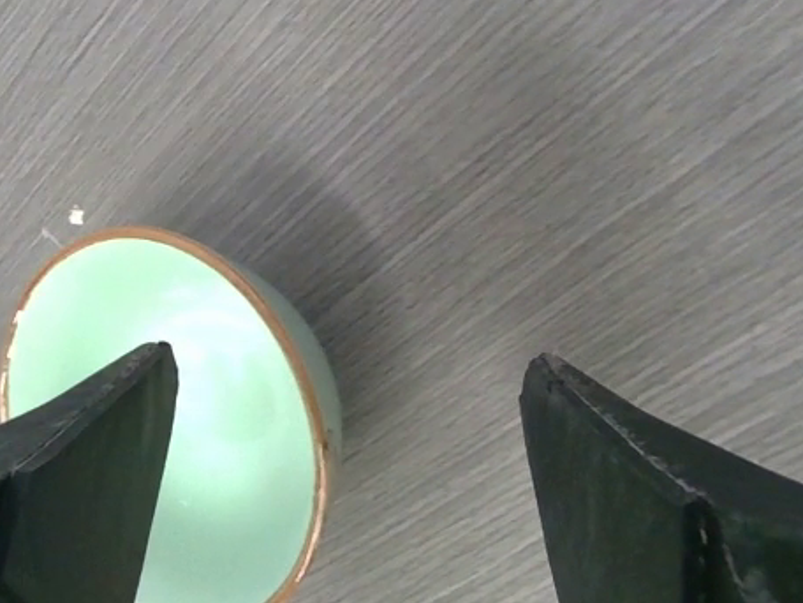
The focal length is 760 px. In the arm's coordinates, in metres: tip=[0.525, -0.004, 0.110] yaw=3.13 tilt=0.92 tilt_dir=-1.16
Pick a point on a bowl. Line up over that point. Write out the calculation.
Bowl: pixel (138, 286)
Where the gripper would land: (493, 320)
Offset right in the picture ≈ -0.097 m
Offset up in the picture ≈ 0.010 m
Picture right, in the arm's axes = (cos(yaw), sin(yaw)) = (cos(3.13), sin(3.13)) = (-1.000, 0.012)
Picture up, in the arm's axes = (-sin(yaw), cos(yaw)) = (-0.012, -1.000)
Move = offset right × picture right + offset up × picture up = -0.097 × (-1.000, 0.012) + 0.010 × (-0.012, -1.000) = (0.097, -0.011) m
New position = tip + move = (0.525, -0.004) + (0.097, -0.011) = (0.622, -0.015) m
Distance to move = √(0.097² + (-0.011)²) = 0.098 m
Lined up to begin with (within 0.02 m)? 0.098 ≥ 0.02, so no
